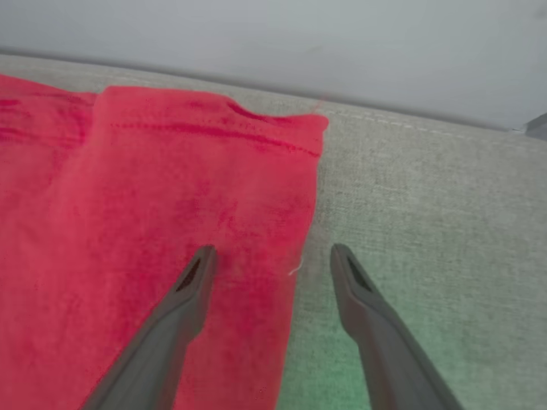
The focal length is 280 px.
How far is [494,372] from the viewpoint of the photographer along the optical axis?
0.132 metres

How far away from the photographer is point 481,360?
0.431ft

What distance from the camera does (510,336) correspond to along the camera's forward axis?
0.427 ft

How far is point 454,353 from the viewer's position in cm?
13.1

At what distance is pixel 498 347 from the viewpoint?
130mm

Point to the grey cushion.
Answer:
(472, 228)

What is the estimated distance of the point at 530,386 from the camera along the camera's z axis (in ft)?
0.436

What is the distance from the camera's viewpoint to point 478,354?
0.429 ft

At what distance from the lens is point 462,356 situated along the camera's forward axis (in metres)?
0.131
